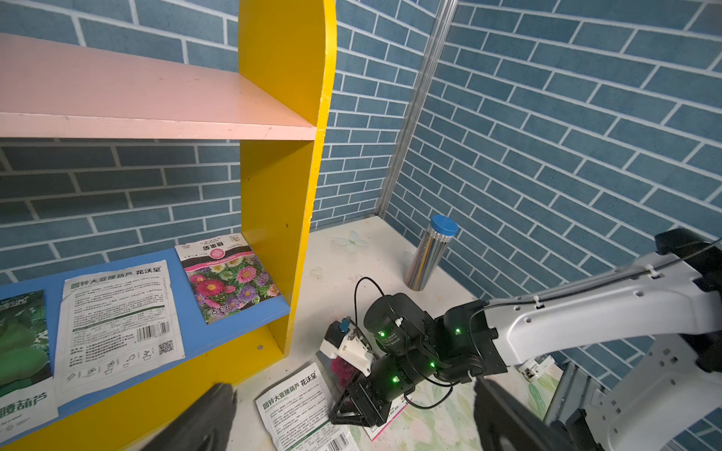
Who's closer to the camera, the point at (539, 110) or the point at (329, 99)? point at (329, 99)
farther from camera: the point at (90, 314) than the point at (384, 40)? No.
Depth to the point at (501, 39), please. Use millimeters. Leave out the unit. 618
